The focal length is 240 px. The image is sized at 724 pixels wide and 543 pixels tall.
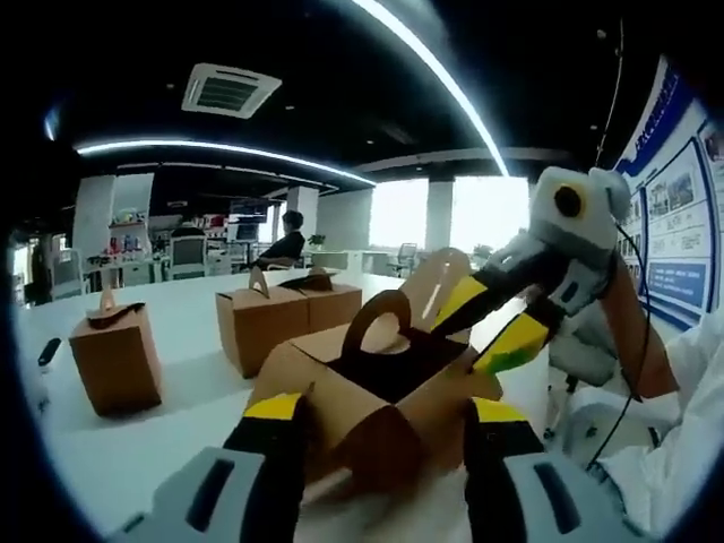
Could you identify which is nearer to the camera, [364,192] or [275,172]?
[275,172]

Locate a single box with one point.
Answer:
(115, 356)

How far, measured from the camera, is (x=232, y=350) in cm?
23.6

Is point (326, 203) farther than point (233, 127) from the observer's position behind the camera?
Yes

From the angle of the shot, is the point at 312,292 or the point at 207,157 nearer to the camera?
the point at 312,292

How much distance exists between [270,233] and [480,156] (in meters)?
4.89

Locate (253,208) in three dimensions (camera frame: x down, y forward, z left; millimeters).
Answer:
(-1101, 2768, 1681)

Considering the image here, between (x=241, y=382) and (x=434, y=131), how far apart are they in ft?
12.45

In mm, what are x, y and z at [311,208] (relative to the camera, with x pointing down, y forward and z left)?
(-2057, 5603, 1693)

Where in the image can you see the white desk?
[170, 419]

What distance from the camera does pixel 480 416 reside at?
87 millimetres

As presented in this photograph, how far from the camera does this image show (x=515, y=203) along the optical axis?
3.69 meters

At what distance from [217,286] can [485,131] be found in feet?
10.30

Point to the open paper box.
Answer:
(378, 379)

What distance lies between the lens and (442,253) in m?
0.23

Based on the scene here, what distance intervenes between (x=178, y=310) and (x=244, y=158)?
4.45m

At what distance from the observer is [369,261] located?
4391 millimetres

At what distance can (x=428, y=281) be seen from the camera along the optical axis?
0.721ft

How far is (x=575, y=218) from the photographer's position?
123mm

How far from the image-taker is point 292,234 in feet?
8.15
